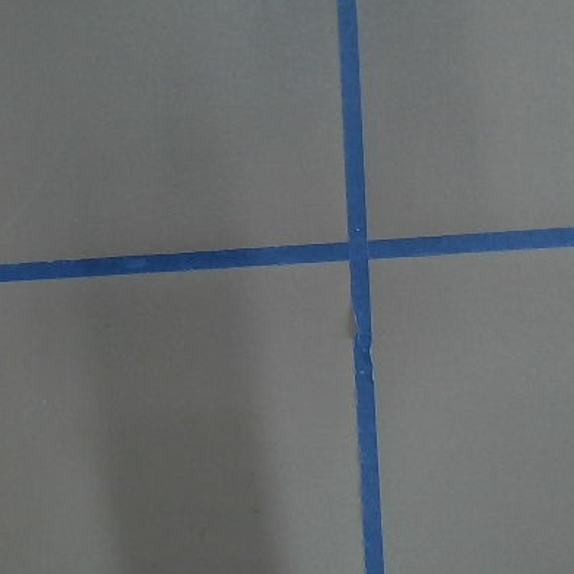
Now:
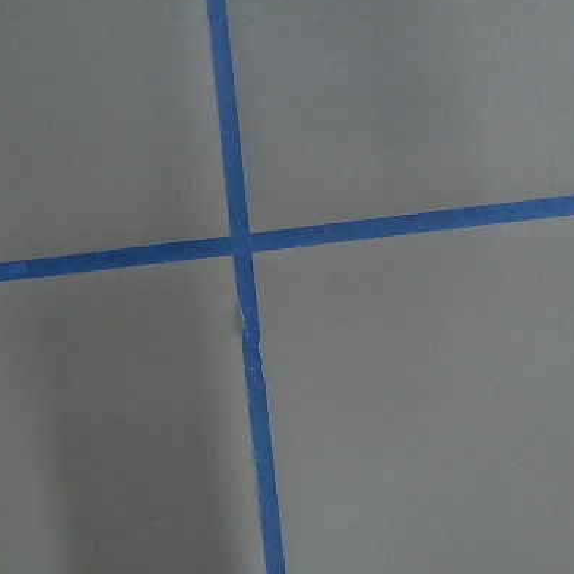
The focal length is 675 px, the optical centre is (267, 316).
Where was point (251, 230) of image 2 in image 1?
[369, 237]
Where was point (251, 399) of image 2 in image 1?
[360, 402]
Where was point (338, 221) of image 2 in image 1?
[455, 232]
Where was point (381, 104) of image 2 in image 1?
[505, 120]
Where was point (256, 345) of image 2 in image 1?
[367, 349]
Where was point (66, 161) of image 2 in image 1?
[190, 160]
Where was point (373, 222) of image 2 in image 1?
[490, 236]
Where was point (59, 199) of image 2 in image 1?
[181, 197]
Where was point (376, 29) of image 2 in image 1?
[504, 46]
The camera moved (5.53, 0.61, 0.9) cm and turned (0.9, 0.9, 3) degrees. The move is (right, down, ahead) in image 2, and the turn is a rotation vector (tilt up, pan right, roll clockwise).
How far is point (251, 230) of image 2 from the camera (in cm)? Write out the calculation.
In image 1: (369, 237)
Lens distortion: small
With the camera's turn undone = (369, 237) rotated by (-0.9, -0.9, -3) degrees = (354, 243)
Disparity in x = 354 - 251 = 103 px
Pixels from centre = 354 - 267 = 87 px
Depth = (focal length * move right - pixels from centre * move ahead) / disparity = (675 * 5.53 - 87 * 0.9) / 103 = (3732.75 - 78.3) / 103 = 3654.45 / 103 = 35.5 cm
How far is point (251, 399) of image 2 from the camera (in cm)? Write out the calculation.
In image 1: (360, 402)
Lens distortion: small
With the camera's turn undone = (360, 402) rotated by (-0.9, -0.9, -3) degrees = (354, 408)
Disparity in x = 354 - 251 = 103 px
Pixels from centre = 354 - 267 = 87 px
Depth = (focal length * move right - pixels from centre * move ahead) / disparity = (675 * 5.53 - 87 * 0.9) / 103 = (3732.75 - 78.3) / 103 = 3654.45 / 103 = 35.5 cm
